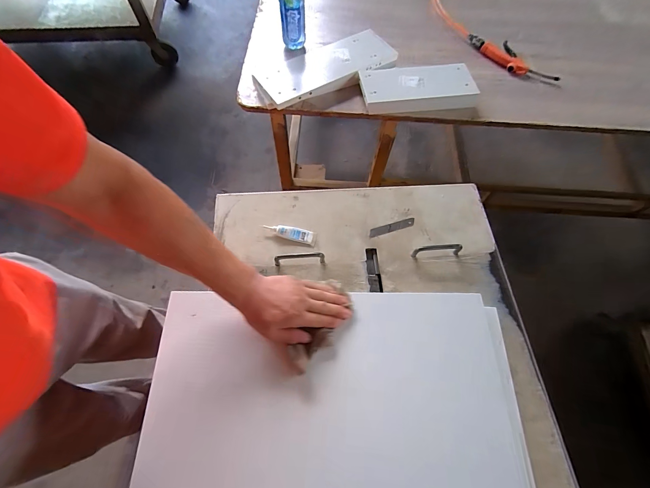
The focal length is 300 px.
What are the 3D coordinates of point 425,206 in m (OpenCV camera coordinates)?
(0.218, -0.082, 0.655)

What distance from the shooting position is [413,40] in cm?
98.1

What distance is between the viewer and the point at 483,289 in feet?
1.919

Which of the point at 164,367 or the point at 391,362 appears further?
the point at 391,362

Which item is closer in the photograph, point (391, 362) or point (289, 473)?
point (289, 473)

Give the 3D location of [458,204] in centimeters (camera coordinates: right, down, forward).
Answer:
(29.0, -8.5, 66.0)

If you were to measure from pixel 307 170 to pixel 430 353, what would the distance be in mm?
1048

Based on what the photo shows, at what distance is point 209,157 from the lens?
1.791m

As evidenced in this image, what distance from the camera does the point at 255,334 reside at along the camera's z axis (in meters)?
0.516

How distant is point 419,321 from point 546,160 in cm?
181.1

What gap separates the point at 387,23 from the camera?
0.994 m

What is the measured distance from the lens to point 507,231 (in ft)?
4.382

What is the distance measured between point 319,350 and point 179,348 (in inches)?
8.71

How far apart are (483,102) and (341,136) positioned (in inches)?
37.52

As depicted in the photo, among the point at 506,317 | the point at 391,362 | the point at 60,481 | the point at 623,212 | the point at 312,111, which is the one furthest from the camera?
the point at 623,212

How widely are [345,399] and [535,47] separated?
46.22 inches

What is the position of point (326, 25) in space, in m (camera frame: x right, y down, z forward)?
(0.005, -0.729, 1.012)

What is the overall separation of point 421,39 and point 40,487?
1983 mm

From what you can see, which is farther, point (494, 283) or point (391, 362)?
point (494, 283)

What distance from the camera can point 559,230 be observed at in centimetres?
134.0

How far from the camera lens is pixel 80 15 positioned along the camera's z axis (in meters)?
1.809

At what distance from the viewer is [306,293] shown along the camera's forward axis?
19.34 inches

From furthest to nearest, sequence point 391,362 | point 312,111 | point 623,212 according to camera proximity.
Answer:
point 623,212, point 312,111, point 391,362
